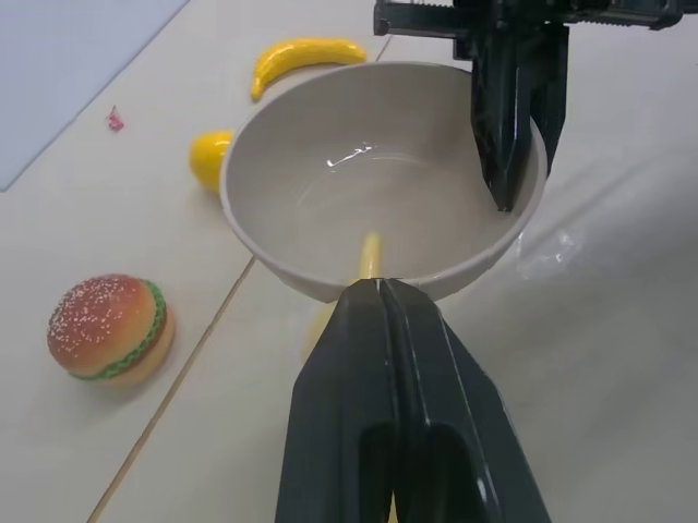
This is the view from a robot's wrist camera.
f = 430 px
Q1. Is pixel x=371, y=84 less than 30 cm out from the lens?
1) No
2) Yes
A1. 2)

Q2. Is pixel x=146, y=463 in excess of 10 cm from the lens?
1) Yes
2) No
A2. 1)

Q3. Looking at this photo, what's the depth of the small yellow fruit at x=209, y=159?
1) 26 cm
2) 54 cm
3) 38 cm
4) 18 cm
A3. 3)

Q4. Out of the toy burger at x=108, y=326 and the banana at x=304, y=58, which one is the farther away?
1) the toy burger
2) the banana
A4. 2)

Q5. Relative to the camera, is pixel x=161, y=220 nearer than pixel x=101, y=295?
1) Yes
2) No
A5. 2)

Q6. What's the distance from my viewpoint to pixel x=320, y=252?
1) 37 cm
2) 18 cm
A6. 2)

